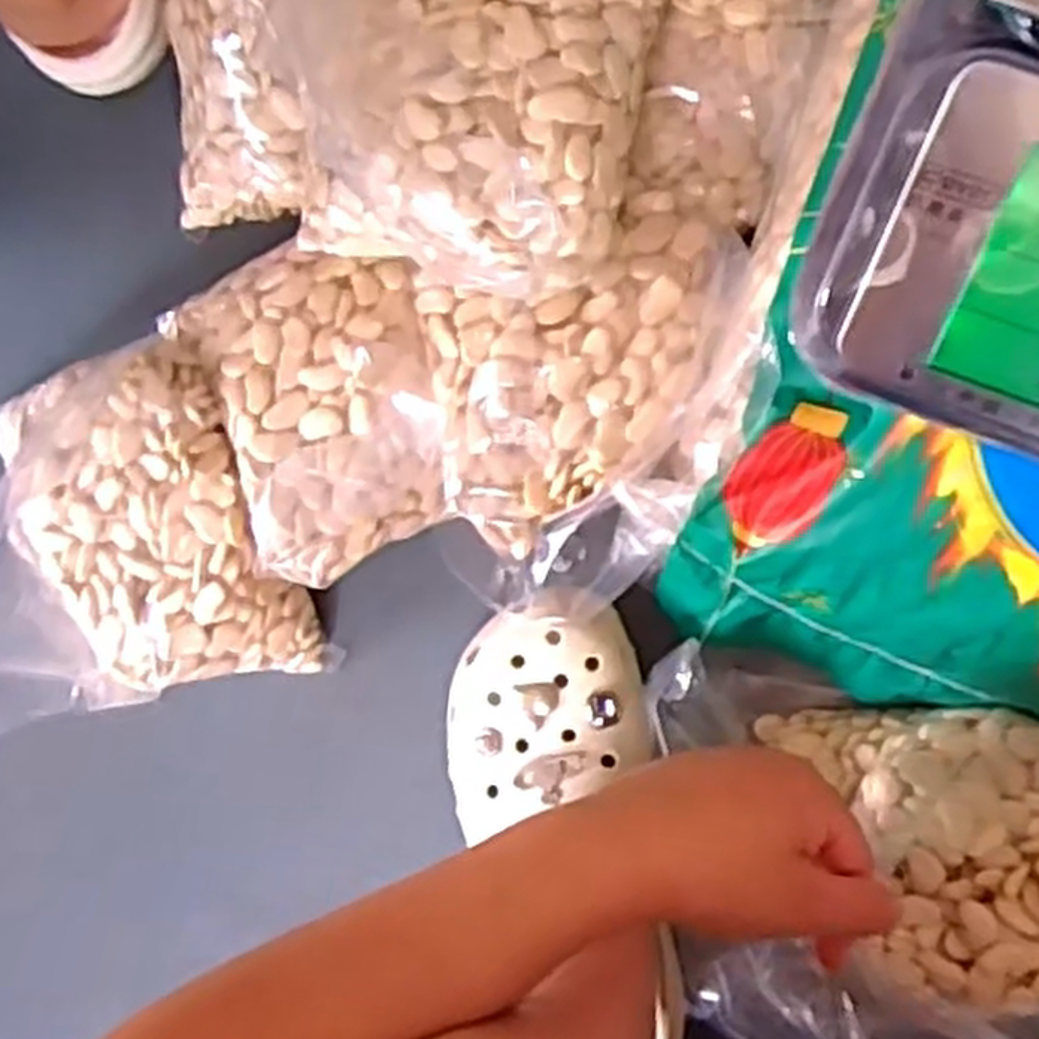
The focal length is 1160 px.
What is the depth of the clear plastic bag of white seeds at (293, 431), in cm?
58.4
